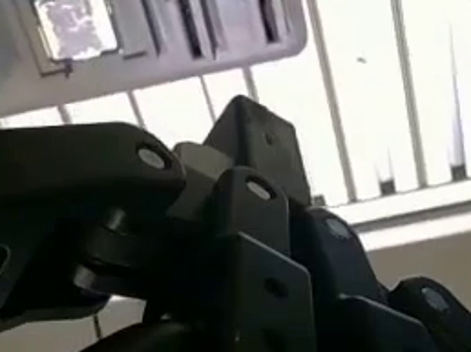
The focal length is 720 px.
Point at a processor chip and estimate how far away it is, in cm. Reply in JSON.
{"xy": [73, 15], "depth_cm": 33.9}
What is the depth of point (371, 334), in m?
0.091
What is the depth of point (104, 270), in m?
0.106
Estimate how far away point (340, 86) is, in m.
0.376
